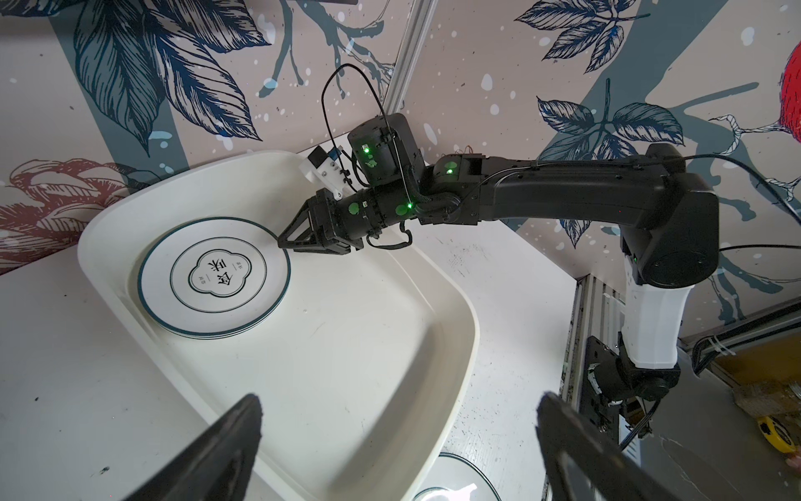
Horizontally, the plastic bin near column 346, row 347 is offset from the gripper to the left.
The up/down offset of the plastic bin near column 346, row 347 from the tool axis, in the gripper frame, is 9 inches down.
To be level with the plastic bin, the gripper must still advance 10 inches.
